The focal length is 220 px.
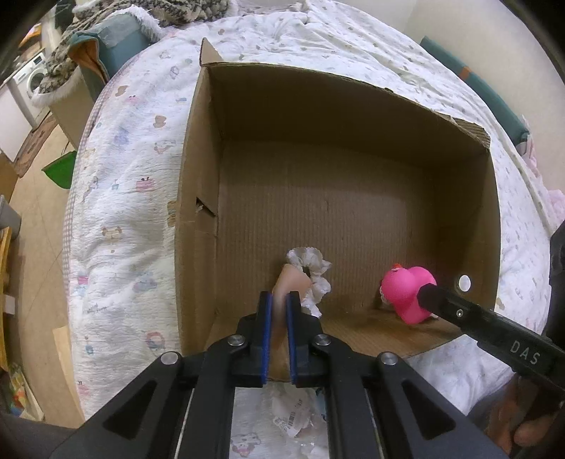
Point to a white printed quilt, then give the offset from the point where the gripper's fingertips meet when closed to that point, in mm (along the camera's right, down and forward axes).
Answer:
(134, 198), offset (-161, -81, 69)

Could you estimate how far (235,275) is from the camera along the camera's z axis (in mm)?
195

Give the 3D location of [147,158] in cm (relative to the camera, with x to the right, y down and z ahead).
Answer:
(-16.3, -10.1, 21.7)

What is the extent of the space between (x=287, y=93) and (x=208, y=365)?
0.16 meters

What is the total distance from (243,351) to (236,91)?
15.4 centimetres

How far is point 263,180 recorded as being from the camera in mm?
203

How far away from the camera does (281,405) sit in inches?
5.81

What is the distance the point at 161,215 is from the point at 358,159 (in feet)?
0.73

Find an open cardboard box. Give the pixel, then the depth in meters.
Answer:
[353,113], 0.146 meters

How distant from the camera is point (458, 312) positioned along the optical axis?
100 millimetres

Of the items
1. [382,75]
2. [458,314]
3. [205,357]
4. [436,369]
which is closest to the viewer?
[205,357]

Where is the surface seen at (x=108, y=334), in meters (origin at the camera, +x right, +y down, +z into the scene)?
(-0.164, 0.090, 0.145)

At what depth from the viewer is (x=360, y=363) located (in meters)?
0.07

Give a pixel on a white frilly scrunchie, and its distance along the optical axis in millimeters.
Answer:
(311, 265), 185 millimeters

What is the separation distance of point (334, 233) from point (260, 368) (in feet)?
0.54

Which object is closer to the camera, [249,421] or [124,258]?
[249,421]

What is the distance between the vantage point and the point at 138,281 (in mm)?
180

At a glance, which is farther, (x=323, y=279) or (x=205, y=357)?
(x=323, y=279)

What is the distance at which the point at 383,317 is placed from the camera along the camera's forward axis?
7.31 inches

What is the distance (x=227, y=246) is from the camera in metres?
0.20
